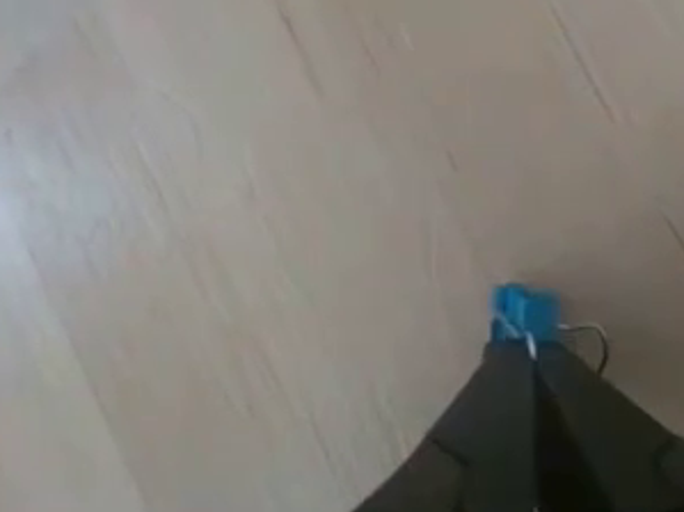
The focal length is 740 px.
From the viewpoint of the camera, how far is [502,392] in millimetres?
82

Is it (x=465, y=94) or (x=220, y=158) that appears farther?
(x=220, y=158)

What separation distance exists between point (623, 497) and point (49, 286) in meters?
0.14

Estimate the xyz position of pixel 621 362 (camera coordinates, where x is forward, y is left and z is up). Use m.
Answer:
(0.104, -0.041, -0.016)

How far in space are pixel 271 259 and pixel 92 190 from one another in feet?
0.15

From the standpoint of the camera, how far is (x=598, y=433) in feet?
0.23

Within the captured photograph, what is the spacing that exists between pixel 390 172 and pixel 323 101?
0.057ft

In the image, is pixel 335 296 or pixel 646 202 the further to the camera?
pixel 335 296

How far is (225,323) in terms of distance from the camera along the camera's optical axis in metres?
0.15

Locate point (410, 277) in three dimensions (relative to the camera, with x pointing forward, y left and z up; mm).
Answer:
(122, -12, -4)

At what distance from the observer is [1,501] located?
191mm

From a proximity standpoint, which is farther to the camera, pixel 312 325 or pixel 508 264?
pixel 312 325

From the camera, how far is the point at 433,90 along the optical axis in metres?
0.12

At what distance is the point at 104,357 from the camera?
166 millimetres

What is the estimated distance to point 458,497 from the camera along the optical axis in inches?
2.40

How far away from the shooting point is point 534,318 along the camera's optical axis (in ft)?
0.35

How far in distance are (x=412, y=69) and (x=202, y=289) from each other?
6.0cm

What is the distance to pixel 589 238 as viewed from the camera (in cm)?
10.5

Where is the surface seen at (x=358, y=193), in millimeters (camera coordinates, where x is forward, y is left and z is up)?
(127, -3, 11)

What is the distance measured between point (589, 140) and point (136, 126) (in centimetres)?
9.0

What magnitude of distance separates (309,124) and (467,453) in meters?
0.08

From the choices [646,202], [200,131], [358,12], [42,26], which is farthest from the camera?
[42,26]

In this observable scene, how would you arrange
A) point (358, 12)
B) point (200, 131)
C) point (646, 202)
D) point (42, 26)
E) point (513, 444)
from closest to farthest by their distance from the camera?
point (513, 444), point (646, 202), point (358, 12), point (200, 131), point (42, 26)
